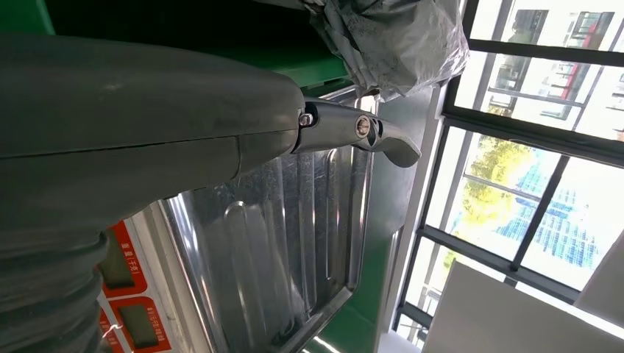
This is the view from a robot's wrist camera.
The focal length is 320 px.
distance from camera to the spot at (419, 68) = 21.9 cm.
